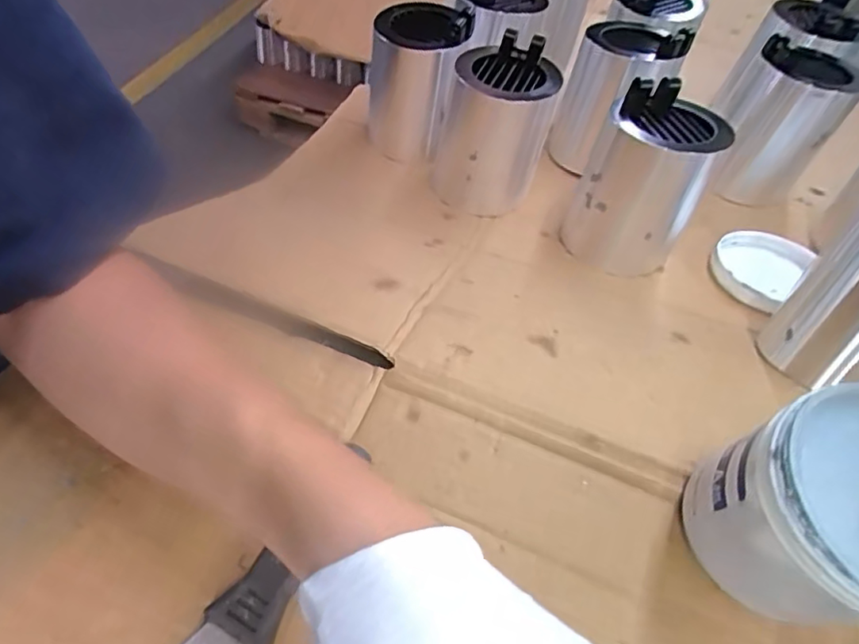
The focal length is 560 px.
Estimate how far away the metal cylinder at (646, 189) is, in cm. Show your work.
Edge pixels: (679, 79), (578, 259)
Actual span ≈ 16.3 cm
Span in the image = √((679 − 578)² + (259 − 79)²) = 206 px
Depth = focal length × actual span ÷ span in the image = 560 × 16.3 ÷ 206 = 44.3 cm
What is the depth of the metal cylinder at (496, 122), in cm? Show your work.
Edge pixels: (512, 30), (470, 215)
Actual span ≈ 16.5 cm
Span in the image = √((512 − 470)² + (215 − 30)²) = 190 px
Depth = focal length × actual span ÷ span in the image = 560 × 16.5 ÷ 190 = 48.6 cm
